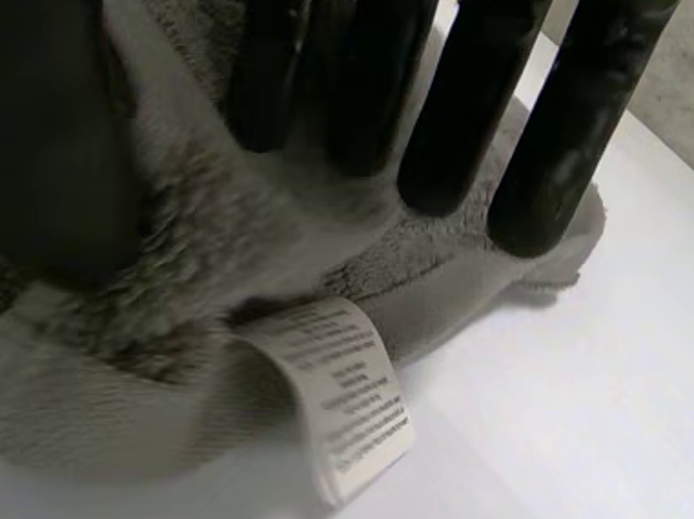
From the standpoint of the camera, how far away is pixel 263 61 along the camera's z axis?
13.7 cm

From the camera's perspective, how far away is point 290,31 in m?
0.137

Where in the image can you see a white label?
[337,403]

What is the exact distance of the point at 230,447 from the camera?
144mm

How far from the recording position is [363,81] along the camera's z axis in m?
0.144

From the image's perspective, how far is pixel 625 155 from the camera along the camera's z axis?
0.516 meters

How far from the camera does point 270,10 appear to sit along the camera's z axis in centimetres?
13.6
